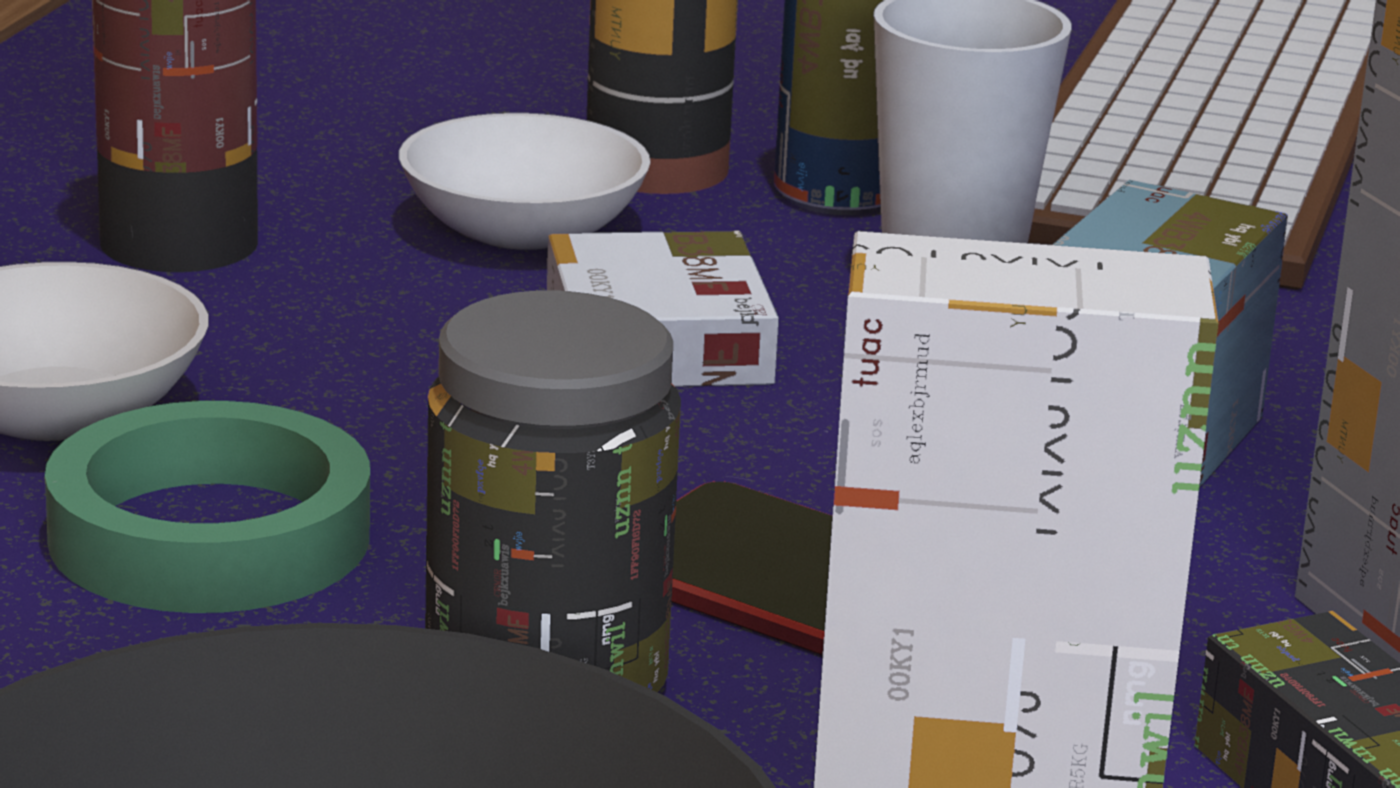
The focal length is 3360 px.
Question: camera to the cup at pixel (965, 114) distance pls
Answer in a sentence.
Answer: In camera coordinates, the cup at pixel (965, 114) has a depth of 1215 mm.

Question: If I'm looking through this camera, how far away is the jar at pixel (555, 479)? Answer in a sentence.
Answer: The estimated depth of the jar at pixel (555, 479) from the camera is 925 mm.

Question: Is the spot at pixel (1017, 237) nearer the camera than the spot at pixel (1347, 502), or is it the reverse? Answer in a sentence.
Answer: Between the spot at pixel (1017, 237) and the spot at pixel (1347, 502), the one that comes first in depth is the spot at pixel (1347, 502).

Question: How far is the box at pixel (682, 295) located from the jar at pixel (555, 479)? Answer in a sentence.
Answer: The distance of the box at pixel (682, 295) from the jar at pixel (555, 479) is about 277 mm.

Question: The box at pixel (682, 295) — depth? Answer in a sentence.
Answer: The range from the camera to the box at pixel (682, 295) is 1194 mm.

